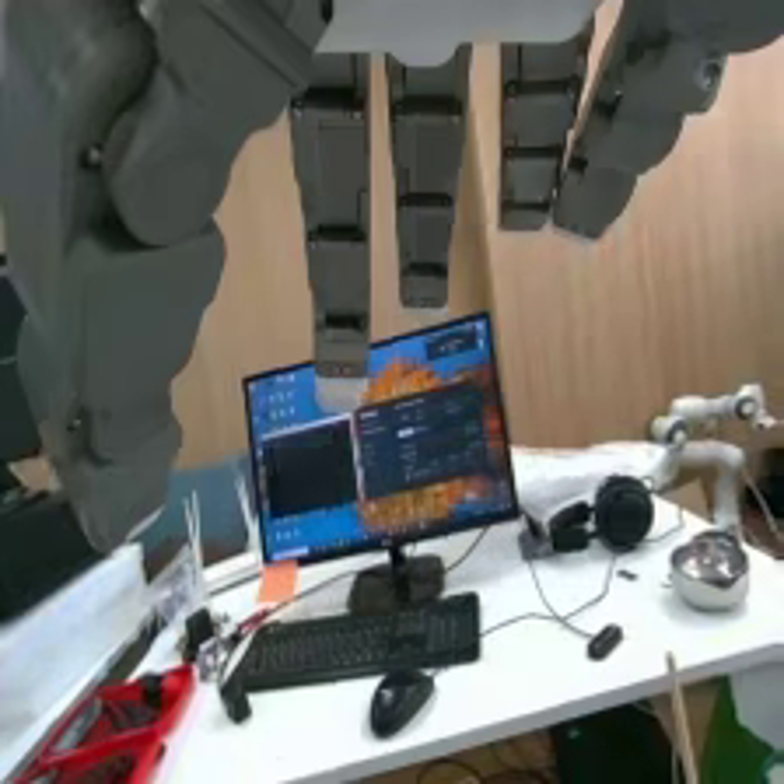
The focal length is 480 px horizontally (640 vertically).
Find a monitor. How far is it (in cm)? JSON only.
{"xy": [421, 453], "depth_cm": 99.1}
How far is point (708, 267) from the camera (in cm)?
264.1
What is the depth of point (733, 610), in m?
0.706
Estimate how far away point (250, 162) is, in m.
2.693
